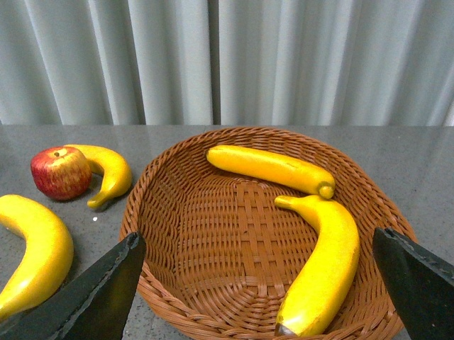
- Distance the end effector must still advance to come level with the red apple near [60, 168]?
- 24.2 cm
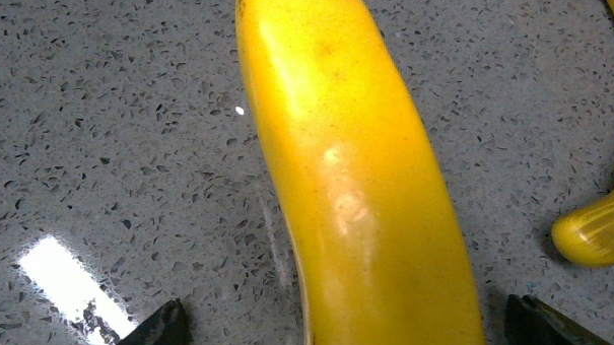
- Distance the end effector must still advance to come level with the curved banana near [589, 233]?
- 1.7 cm
